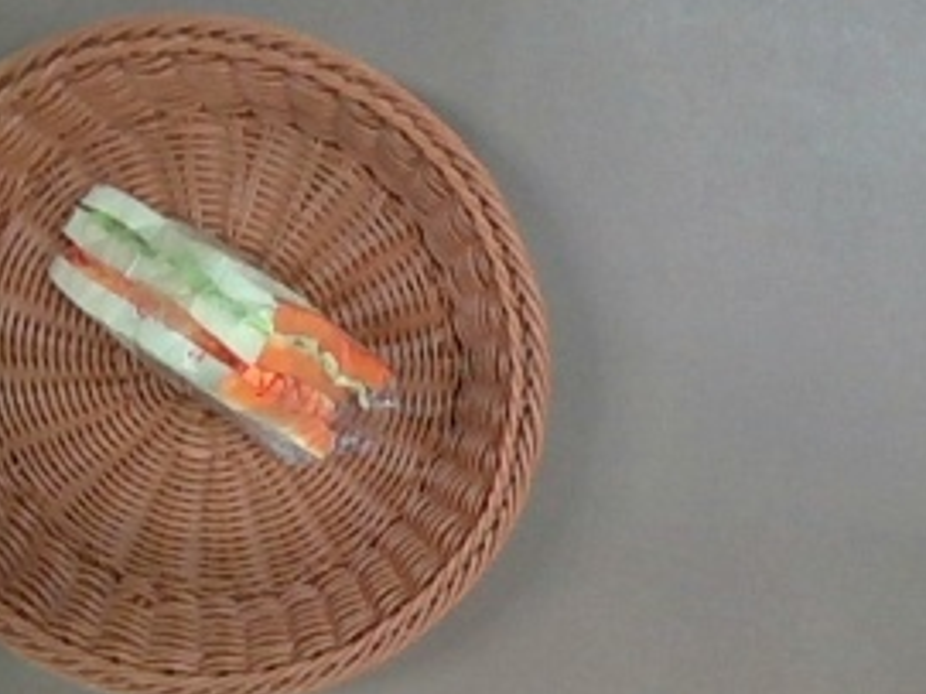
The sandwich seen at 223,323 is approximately 4.9 centimetres in width.
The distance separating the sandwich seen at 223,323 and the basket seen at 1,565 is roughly 18.1 centimetres.
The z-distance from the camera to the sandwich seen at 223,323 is 48.8 centimetres.
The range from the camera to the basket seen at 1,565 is 58.2 centimetres.
